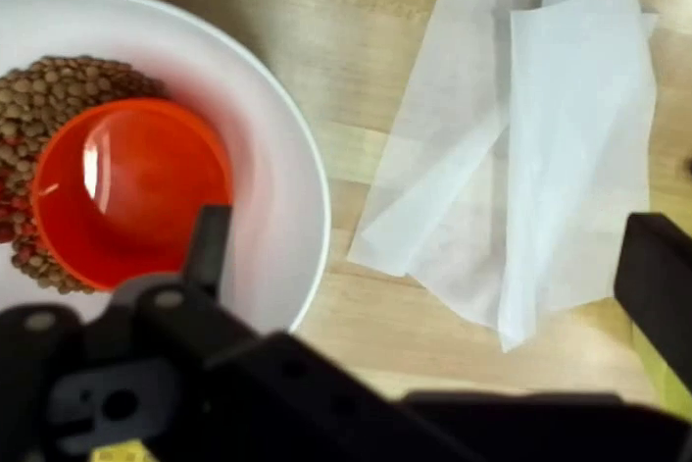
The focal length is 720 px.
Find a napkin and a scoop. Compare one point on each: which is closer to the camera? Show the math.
Napkin: at (578, 152), depth ≈ 33.9 cm
Scoop: at (132, 186), depth ≈ 30.7 cm
Depths: 30.7 < 33.9
Closer: scoop
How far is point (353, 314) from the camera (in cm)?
37.1
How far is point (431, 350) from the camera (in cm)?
38.8
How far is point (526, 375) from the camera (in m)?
0.406
